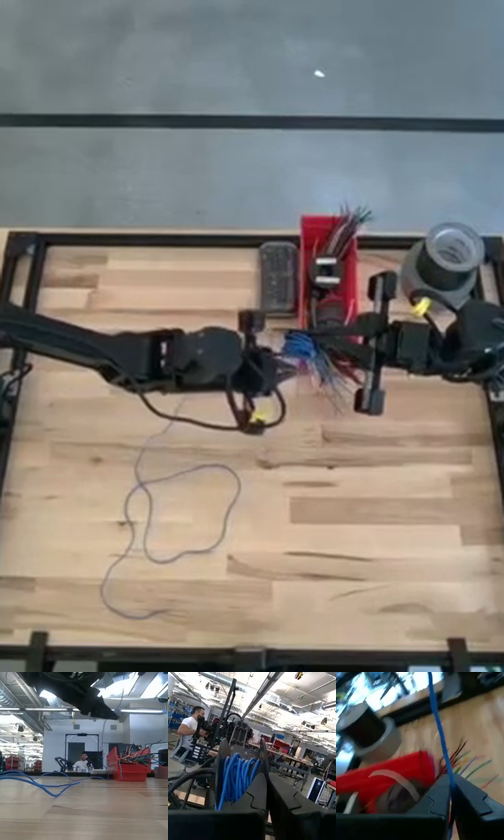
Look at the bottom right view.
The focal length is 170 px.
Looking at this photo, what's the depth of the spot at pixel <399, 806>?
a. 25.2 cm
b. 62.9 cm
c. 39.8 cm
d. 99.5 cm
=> a.
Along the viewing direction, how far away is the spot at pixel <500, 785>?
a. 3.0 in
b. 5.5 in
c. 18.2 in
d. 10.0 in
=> d.
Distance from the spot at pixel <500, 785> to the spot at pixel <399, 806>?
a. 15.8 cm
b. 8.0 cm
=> a.
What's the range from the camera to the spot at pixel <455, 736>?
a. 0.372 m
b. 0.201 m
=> a.
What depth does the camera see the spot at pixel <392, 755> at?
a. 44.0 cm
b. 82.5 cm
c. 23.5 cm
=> a.
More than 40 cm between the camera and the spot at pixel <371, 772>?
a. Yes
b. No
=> b.
